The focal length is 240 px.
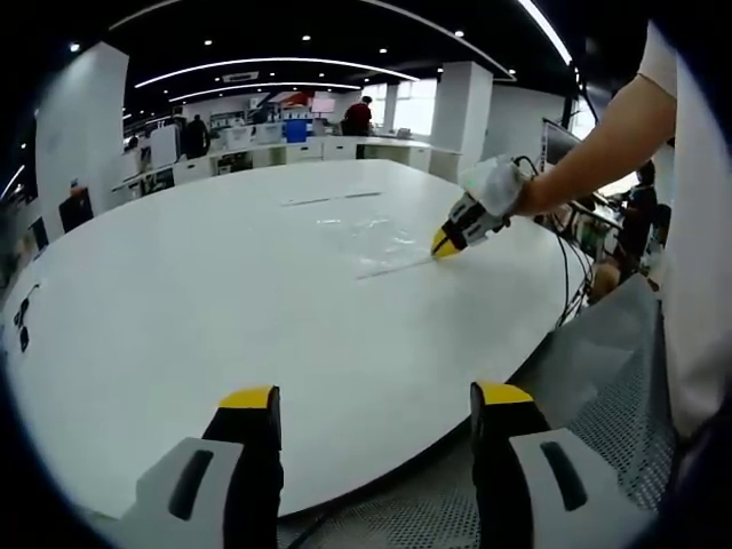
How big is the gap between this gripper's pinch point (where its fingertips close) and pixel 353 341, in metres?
0.130

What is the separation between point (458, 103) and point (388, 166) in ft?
11.702

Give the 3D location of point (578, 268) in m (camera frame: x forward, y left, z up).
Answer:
(0.458, -0.531, 0.017)

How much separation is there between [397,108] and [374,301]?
22.216 feet

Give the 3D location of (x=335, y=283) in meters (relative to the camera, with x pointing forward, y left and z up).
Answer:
(0.331, 0.051, -0.011)

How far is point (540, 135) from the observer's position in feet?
10.172

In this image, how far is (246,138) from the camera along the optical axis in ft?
6.181

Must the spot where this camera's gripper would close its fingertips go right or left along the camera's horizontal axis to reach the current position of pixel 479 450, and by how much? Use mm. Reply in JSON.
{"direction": "right", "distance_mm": 42}

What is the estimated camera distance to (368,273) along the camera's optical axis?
0.356 meters

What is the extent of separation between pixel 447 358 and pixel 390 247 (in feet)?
0.782

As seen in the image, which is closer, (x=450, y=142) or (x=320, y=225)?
(x=320, y=225)

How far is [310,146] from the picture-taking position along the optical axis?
7.354 ft

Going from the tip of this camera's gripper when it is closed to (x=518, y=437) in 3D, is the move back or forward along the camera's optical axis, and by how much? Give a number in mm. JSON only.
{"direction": "back", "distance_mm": 68}

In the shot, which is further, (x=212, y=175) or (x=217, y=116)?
(x=217, y=116)

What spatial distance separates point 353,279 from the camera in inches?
13.47

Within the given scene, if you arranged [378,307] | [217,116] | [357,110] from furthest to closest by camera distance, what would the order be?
[217,116] > [357,110] > [378,307]

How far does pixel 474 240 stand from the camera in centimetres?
34.7

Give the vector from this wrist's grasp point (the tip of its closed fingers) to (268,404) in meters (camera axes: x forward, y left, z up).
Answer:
(-0.040, 0.041, -0.004)

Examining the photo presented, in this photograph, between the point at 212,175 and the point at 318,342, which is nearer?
the point at 318,342

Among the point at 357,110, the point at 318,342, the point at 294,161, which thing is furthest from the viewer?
the point at 357,110

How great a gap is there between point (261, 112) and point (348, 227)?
6.881 metres

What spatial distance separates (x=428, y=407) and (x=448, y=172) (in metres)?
4.406

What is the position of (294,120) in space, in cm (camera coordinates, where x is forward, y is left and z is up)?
(212.6, 84.1, 165.6)

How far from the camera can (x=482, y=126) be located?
3483 millimetres

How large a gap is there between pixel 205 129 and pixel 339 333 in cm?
263.7

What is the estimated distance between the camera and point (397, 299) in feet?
1.037

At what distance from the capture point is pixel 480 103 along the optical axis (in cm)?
319.3
